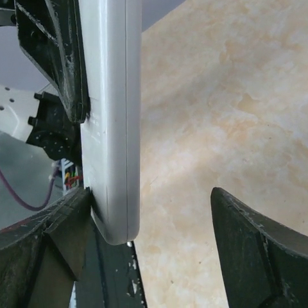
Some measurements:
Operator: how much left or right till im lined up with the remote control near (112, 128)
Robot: Should be 1.3 cm left.
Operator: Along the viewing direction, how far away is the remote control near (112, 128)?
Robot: Roughly 11.0 cm from the viewpoint.
